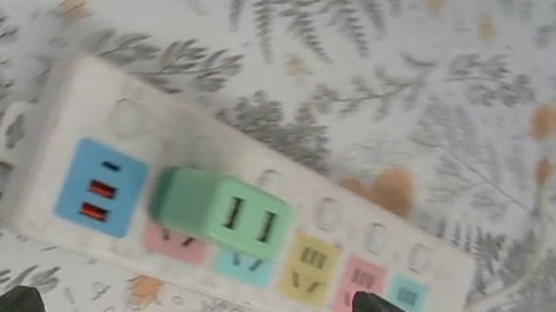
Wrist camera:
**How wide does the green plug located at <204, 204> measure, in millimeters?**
25 mm or so.

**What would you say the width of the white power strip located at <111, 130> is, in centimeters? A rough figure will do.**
Maybe 7 cm.

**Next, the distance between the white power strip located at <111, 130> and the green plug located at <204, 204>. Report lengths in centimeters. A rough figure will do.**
roughly 5 cm

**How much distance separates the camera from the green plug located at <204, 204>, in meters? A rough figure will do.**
Depth: 0.23 m.

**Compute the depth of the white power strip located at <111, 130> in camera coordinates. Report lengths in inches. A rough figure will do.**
Estimated at 10 in.

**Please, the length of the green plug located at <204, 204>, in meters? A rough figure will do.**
My estimate is 0.06 m.

